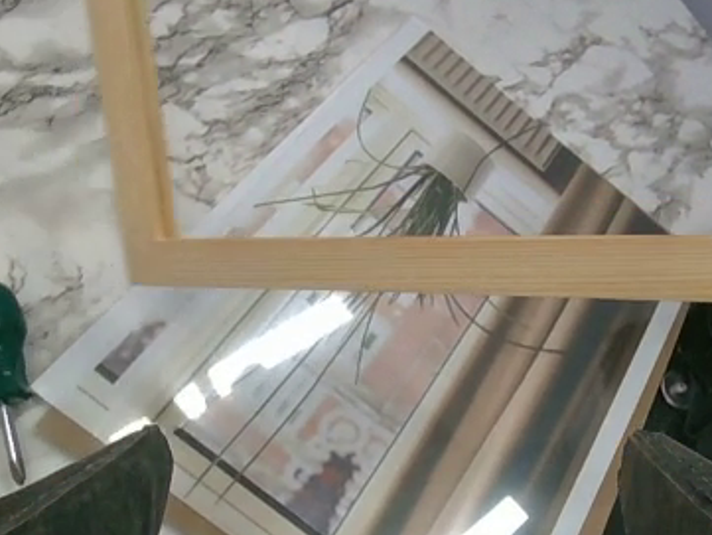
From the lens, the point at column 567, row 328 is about 53 cm away.
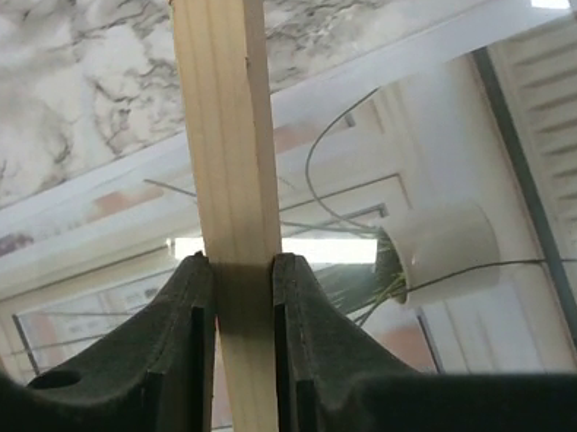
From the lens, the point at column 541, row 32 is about 24 cm away.
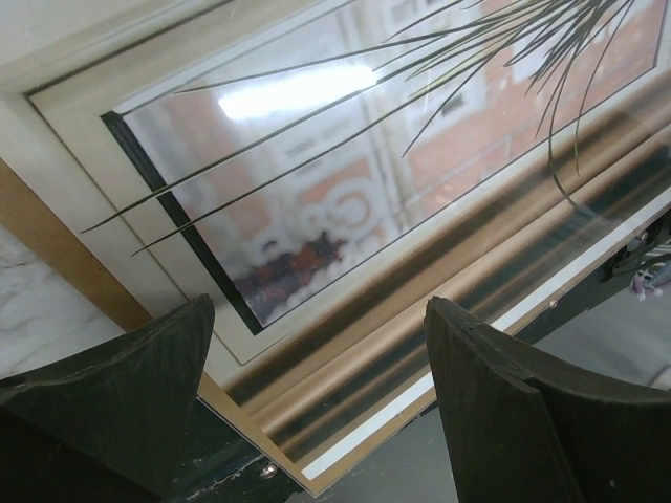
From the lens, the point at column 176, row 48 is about 11 cm away.
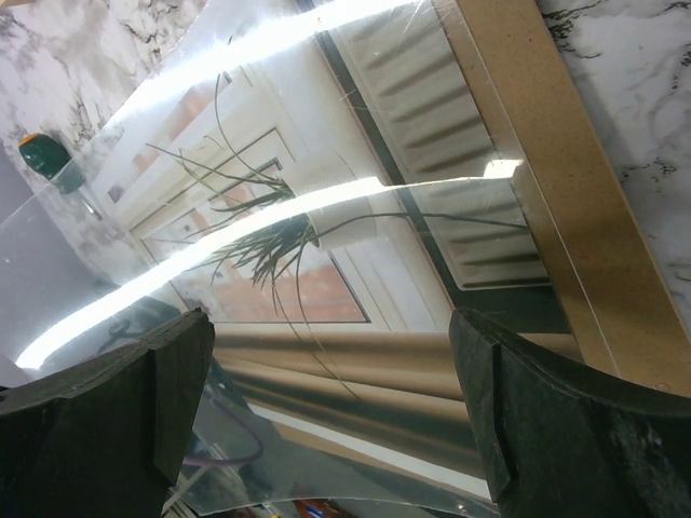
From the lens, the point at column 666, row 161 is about 11 cm away.
